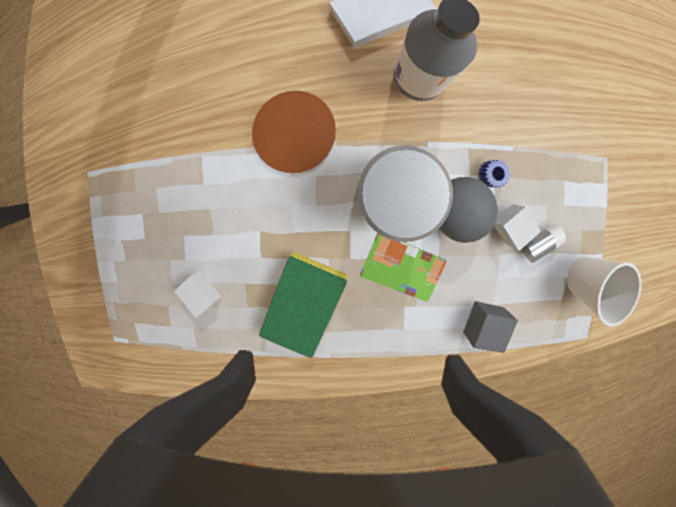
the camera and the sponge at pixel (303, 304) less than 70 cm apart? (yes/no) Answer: yes
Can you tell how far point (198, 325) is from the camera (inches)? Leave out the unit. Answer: 15.6
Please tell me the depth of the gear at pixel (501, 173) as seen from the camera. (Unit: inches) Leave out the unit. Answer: 12.8
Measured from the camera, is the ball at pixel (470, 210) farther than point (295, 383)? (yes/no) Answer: no
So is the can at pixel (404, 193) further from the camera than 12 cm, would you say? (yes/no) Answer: yes
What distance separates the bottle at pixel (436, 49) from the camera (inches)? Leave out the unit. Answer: 8.1
